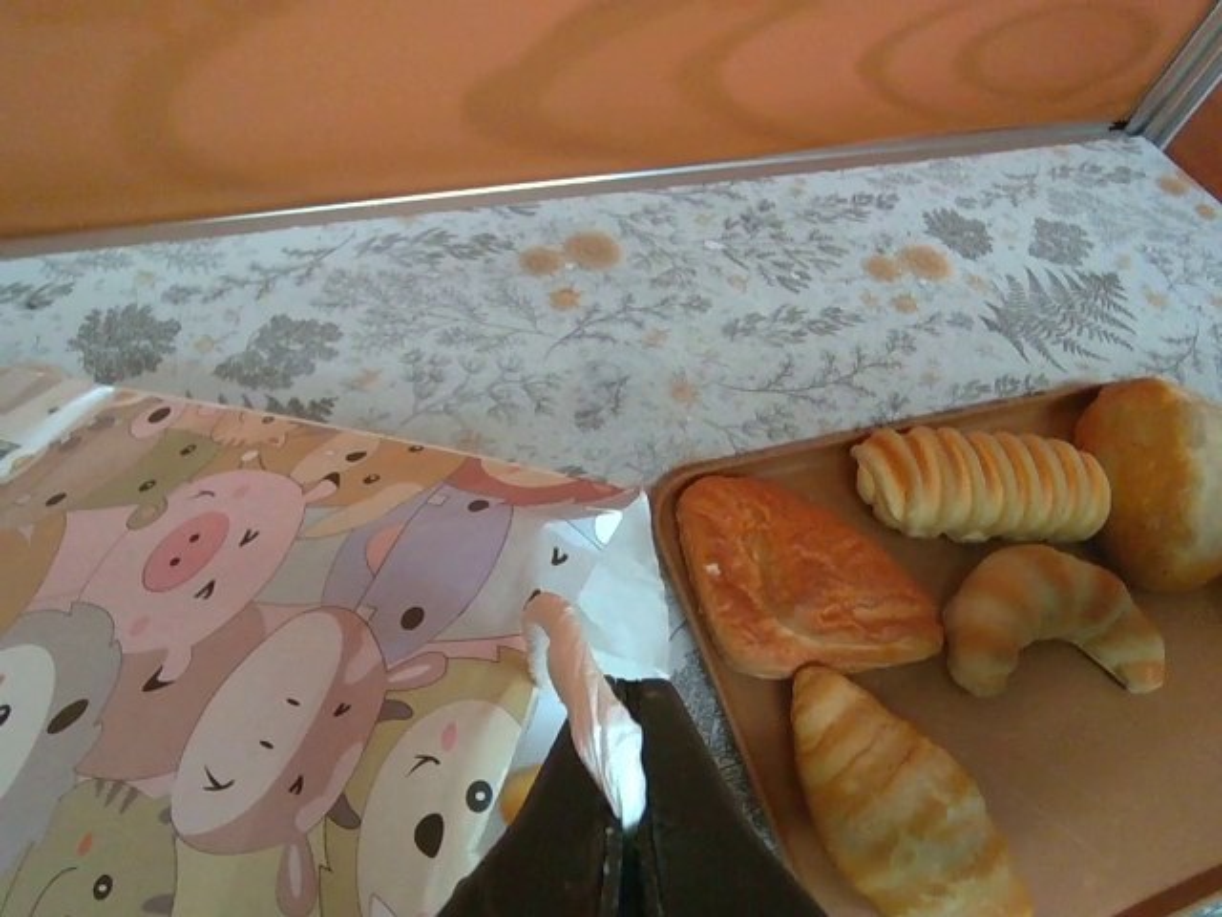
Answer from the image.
> Is the ridged roll over 7.9 cm wide? (Y/N)
N.
> Toward the ridged roll, does the brown tray at pixel (1117, 767) need to move up or down in the image?
Up.
> So if the round bun at pixel (1156, 480) were to go to where the ridged roll at pixel (978, 484) is, what's that move in the camera's left/right, up/down and forward/back?
10.5 cm to the left, 0.2 cm down and 0.9 cm back.
> The camera is staying still. Which way should the brown tray at pixel (1117, 767) move so it's centred from side to side in the photo?
Left.
